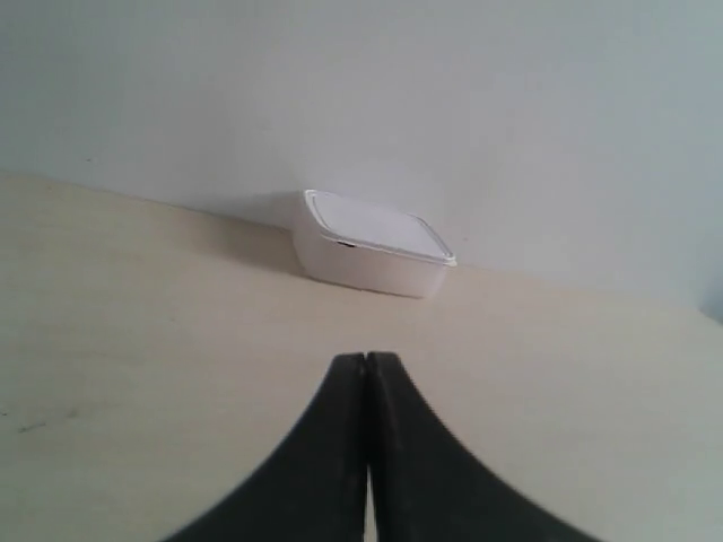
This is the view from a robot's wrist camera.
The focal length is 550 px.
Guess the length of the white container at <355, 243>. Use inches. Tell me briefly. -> Looks like 7.4 inches.
